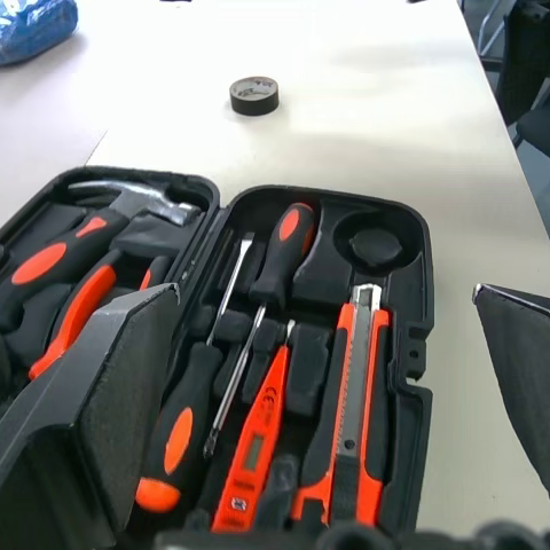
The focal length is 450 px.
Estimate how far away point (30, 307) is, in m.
0.27
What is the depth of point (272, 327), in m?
0.26
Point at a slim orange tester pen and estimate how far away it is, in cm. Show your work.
Location: (256, 440)
Opposite edges: (241, 435), (276, 446)
Apparent size = √((276 - 241)² + (446 - 435)²) = 37 px
Physical size ≈ 1.7 cm
Depth = focal length × physical size / apparent size = 450 × 1.7 / 37 = 20.7 cm
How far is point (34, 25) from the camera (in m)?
0.57
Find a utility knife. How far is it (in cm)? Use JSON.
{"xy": [352, 400], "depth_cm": 22.1}
